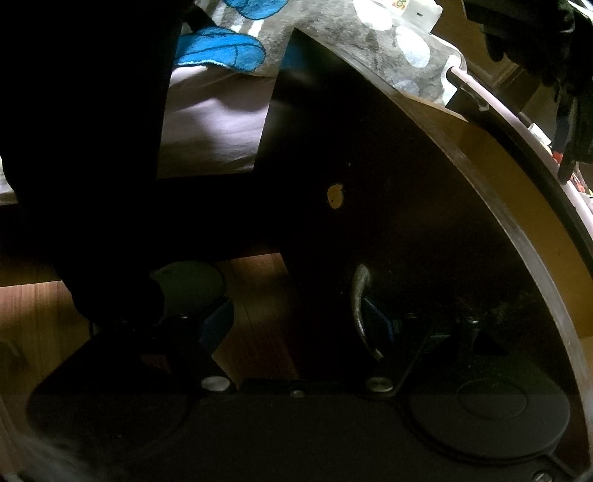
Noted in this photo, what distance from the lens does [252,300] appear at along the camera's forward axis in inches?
18.31

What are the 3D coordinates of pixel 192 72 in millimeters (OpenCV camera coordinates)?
(-105, -168, 219)

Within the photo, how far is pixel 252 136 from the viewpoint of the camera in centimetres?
30.3

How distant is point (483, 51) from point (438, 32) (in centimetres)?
12.8

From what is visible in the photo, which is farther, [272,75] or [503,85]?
[503,85]

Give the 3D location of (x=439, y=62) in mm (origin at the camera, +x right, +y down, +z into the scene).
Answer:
(237, -308, 348)

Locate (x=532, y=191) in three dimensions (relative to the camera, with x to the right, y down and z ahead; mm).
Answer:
(282, -64, 241)

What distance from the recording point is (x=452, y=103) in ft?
1.035

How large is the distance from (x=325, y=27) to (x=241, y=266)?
40.6 centimetres

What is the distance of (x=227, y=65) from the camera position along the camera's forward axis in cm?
22.4

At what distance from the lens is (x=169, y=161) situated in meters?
0.282

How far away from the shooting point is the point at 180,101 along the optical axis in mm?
240

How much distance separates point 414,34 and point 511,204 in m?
0.290

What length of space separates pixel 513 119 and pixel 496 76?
25.0 centimetres

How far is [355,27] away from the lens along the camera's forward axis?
270 millimetres

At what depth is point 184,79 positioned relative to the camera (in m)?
0.221

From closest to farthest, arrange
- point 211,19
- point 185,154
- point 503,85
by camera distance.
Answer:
1. point 211,19
2. point 185,154
3. point 503,85

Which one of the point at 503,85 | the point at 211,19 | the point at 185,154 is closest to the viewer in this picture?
the point at 211,19

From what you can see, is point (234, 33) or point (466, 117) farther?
point (466, 117)

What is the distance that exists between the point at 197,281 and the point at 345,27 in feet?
1.380

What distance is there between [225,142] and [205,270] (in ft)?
0.731

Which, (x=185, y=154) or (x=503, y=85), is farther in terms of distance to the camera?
(x=503, y=85)

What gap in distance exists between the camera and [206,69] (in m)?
0.223
